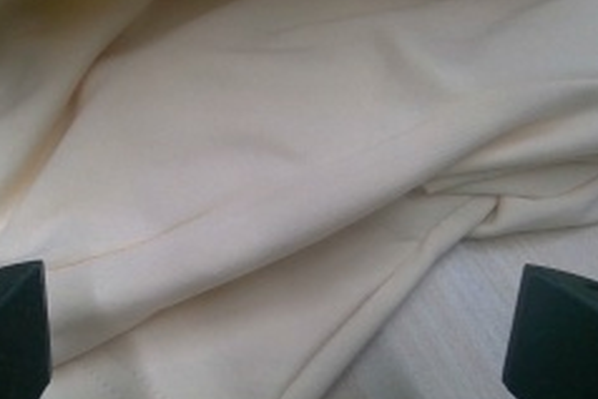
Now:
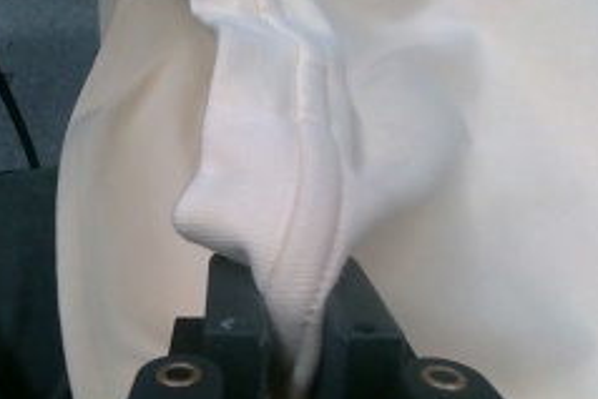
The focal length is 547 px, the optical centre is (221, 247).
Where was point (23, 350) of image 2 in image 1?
out of view
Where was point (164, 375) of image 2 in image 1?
on the gripper
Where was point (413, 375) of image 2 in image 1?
on the gripper
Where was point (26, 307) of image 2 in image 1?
out of view
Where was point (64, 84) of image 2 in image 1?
out of view
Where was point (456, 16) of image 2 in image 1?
out of view
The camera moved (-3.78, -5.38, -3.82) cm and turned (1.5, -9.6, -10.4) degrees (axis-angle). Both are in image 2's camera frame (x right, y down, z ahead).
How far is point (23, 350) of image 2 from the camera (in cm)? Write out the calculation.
Match in image 1: out of view, so can't triangulate
Estimated depth ≈ 36.0 cm
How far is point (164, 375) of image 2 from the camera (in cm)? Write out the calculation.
Match in image 1: it moves with the camera, so can't triangulate
Estimated depth ≈ 7.3 cm
